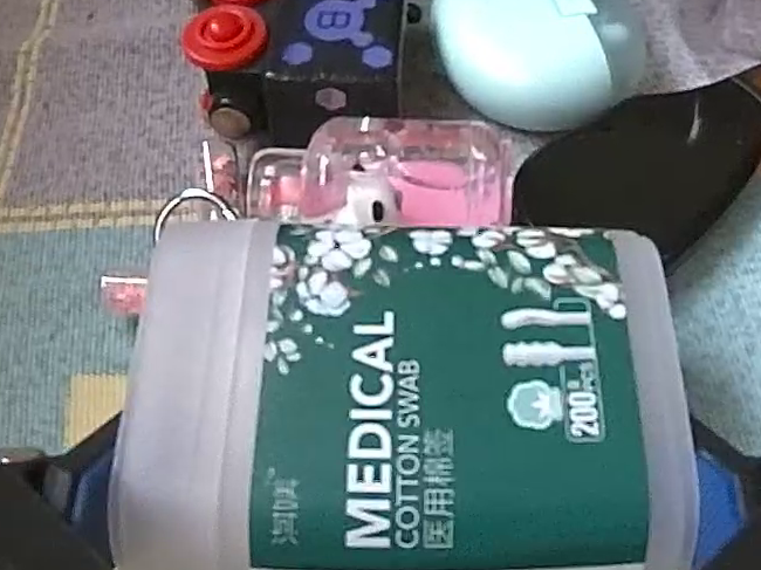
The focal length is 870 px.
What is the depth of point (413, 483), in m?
0.111
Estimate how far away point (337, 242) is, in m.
0.134
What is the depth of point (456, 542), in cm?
10.7
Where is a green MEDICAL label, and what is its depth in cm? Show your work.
Location: (447, 417)
Edge pixels: (259, 397), (637, 403)
Span in pixels = sqrt((637 - 259)^2 + (403 - 397)^2) = 378 px
True span: about 5.3 cm
Depth = focal length * true span / span in pixels = 870 * 5.3 / 378 = 12.2 cm
